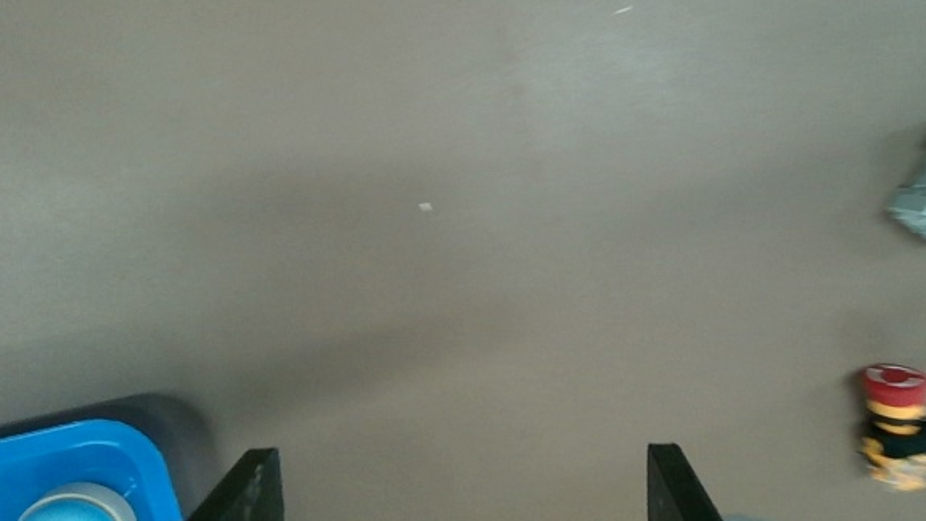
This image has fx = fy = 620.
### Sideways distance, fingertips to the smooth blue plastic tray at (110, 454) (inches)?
8.8 left

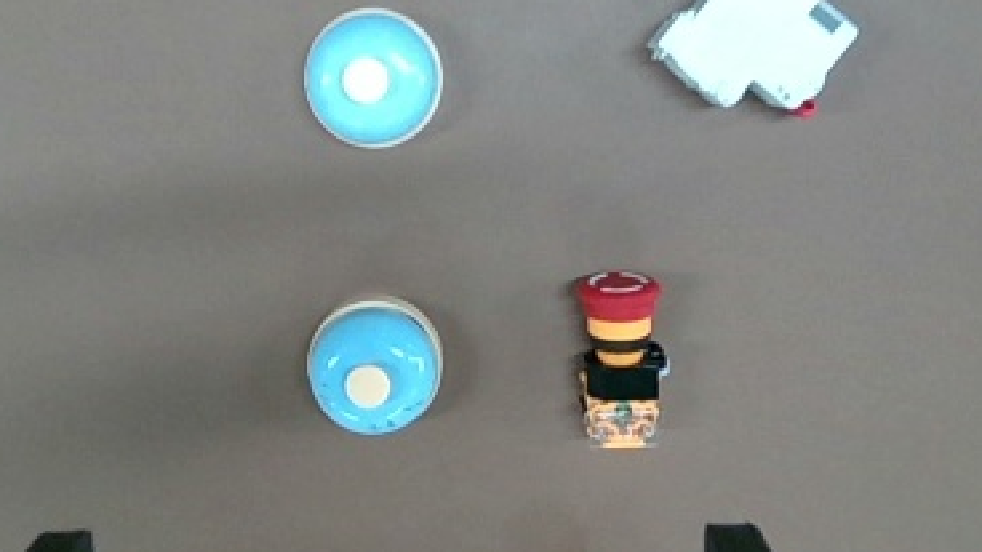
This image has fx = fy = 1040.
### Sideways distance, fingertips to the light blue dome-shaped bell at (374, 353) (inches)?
1.1 left

